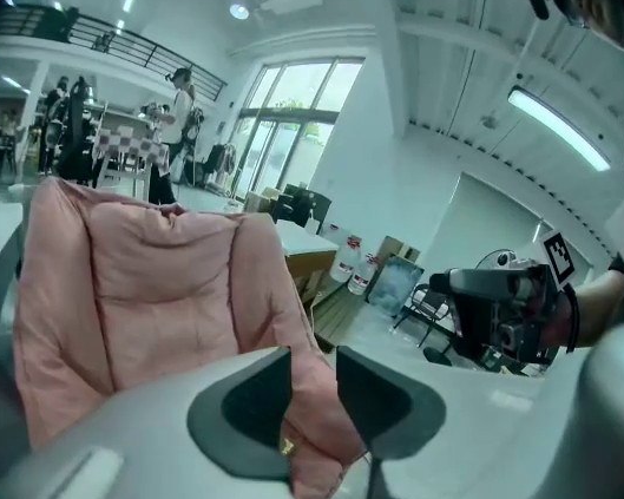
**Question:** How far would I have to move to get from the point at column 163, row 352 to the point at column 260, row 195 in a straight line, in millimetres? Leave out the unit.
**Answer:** 3306

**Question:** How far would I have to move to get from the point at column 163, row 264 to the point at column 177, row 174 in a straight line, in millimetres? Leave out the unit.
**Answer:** 5320

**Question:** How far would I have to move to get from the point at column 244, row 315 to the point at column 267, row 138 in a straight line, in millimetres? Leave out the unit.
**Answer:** 4734

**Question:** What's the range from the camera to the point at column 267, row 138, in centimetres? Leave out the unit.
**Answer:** 401.4

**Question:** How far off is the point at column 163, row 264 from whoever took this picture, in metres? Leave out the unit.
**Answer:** 0.335

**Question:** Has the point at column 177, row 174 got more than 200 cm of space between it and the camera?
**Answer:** Yes

